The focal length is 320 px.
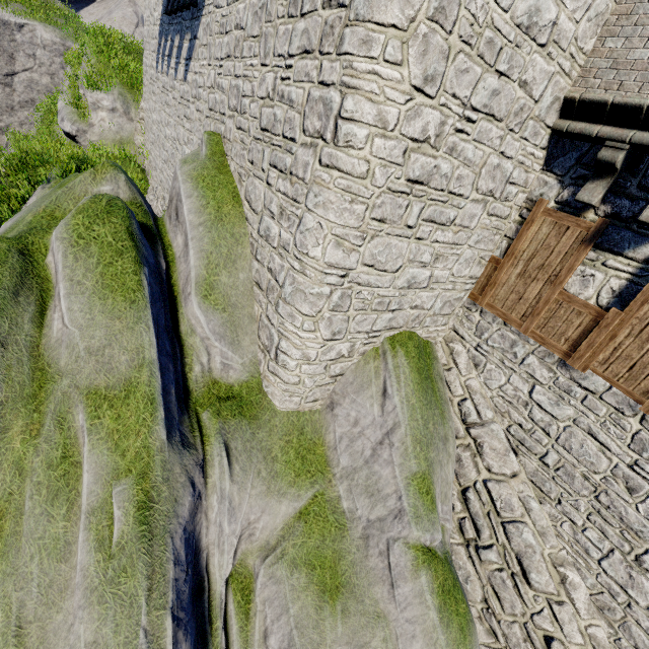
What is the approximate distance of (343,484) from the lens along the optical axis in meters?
6.04

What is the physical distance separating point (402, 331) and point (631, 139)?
4.34 metres

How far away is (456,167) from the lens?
476 cm

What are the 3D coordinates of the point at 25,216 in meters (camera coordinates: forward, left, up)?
(6.19, 5.69, 2.06)

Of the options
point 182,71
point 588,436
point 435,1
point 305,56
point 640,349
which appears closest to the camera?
point 435,1

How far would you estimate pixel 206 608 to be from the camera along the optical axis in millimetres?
5164

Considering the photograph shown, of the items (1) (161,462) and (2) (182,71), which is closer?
(1) (161,462)

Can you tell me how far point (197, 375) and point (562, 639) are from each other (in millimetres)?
8013

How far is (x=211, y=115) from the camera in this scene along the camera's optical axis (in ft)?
26.2

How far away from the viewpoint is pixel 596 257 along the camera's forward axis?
5.25 meters

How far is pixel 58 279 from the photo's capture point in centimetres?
488

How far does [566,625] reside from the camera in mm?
5695

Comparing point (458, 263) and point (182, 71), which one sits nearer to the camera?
point (458, 263)

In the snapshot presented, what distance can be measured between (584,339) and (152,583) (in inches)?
285

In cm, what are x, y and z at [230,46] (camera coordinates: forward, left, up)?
(667, 193, 572)

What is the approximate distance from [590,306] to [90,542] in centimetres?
790

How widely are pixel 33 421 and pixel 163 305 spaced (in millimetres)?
2455

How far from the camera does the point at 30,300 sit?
489 cm

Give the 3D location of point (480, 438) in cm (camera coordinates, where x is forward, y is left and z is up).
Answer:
(684, -328, -240)

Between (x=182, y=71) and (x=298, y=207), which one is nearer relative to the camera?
(x=298, y=207)

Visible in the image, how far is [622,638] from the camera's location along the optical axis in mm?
5262

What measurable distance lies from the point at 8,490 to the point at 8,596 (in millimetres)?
1171

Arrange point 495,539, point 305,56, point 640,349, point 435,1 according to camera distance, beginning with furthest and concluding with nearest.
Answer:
point 495,539 > point 640,349 > point 305,56 > point 435,1
